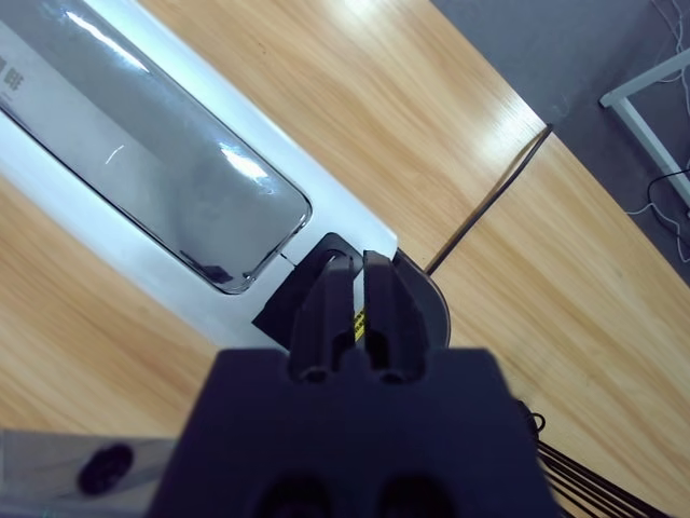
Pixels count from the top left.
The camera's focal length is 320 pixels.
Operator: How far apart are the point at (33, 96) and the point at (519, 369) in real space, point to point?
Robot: Roughly 0.465 m.
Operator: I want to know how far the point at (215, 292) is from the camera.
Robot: Depth: 0.125 m.
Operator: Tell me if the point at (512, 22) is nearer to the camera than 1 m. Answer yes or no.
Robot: No
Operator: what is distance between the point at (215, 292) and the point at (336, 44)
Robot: 0.356 m
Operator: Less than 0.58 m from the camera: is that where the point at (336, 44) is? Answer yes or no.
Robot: Yes
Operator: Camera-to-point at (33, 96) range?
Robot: Its depth is about 0.110 m.
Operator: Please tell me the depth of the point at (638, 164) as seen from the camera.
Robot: Approximately 1.415 m.
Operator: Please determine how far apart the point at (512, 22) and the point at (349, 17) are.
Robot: They're about 1.362 m apart.
